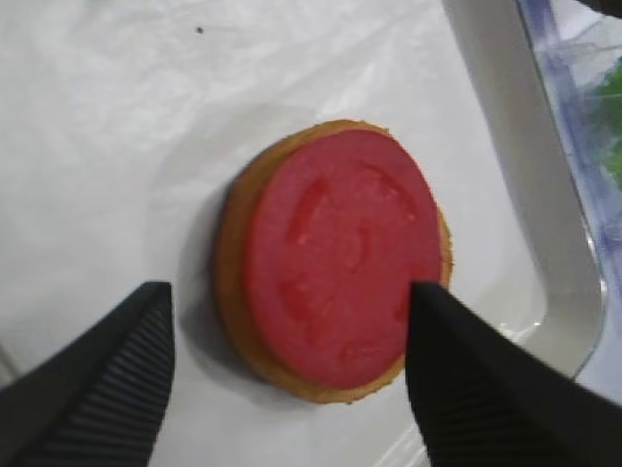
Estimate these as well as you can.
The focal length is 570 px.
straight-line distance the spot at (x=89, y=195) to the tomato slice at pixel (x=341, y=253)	8 cm
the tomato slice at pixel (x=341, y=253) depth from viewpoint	18 cm
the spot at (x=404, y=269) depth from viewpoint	20 cm
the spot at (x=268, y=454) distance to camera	21 cm
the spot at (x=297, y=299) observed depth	18 cm
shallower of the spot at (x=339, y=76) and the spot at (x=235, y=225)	the spot at (x=235, y=225)
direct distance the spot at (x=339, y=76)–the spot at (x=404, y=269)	7 cm
